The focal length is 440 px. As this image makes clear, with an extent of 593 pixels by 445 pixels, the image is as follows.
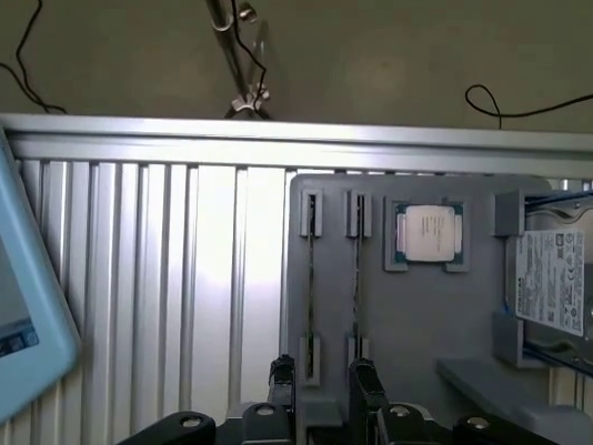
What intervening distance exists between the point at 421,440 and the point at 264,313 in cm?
26.0

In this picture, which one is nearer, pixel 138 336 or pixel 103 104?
pixel 138 336

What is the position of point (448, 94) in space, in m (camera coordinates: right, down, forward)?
(0.415, -0.349, 1.223)

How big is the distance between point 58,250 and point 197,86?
966 mm

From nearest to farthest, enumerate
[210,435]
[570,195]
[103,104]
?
[210,435] → [570,195] → [103,104]

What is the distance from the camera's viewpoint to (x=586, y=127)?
122.6cm

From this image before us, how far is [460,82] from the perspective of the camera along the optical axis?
4.028 ft

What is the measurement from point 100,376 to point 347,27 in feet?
3.781

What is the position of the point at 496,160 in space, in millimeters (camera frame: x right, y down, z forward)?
(161, -50, 356)

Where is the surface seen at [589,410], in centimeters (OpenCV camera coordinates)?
(23.6, 15.1, 34.7)

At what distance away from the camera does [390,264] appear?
331mm

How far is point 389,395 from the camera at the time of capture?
33.0 cm

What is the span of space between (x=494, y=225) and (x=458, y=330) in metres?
0.086

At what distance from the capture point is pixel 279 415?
0.103 meters

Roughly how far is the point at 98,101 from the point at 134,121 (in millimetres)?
988

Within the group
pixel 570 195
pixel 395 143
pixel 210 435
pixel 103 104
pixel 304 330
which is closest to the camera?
pixel 210 435

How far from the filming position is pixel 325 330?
0.333 meters

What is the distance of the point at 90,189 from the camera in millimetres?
348

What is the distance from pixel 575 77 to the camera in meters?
1.236

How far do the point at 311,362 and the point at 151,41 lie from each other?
116.7 centimetres

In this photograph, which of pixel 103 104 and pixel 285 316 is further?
pixel 103 104

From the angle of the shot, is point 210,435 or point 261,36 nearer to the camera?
point 210,435

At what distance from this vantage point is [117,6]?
122.8 cm
